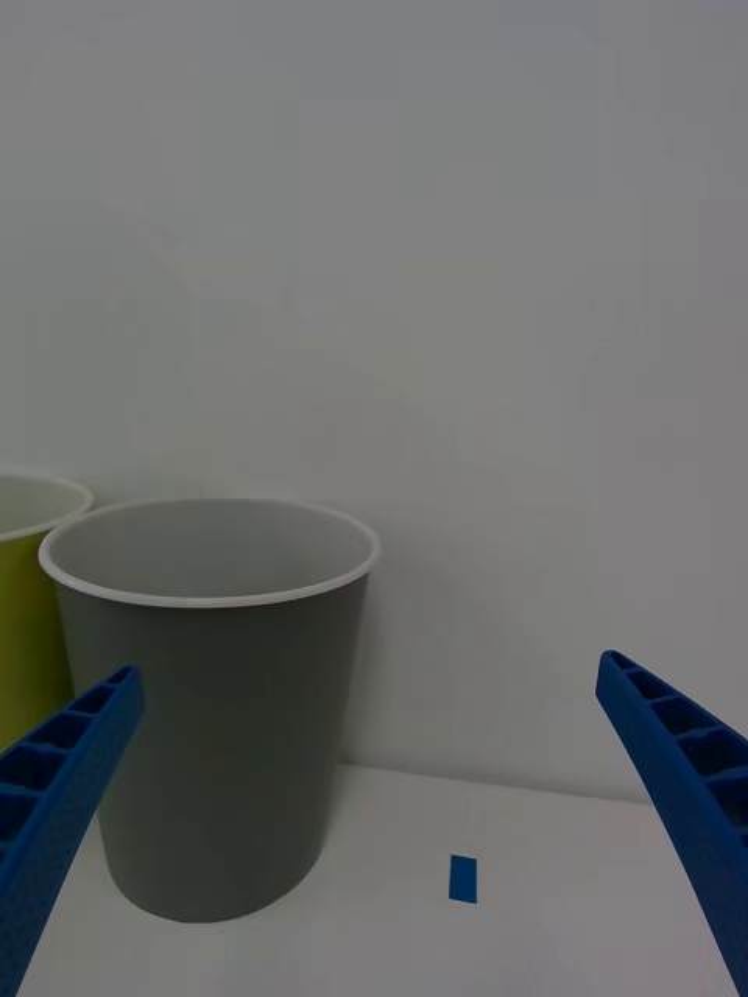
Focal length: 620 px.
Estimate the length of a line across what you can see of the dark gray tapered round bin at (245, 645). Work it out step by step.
Real span ≈ 28.1 cm
Opposite edges: (209, 500), (209, 919)
Span in pixels = 919 - 500 = 419 px
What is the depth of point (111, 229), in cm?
44.7
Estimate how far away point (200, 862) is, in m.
0.363
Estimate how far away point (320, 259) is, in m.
0.432
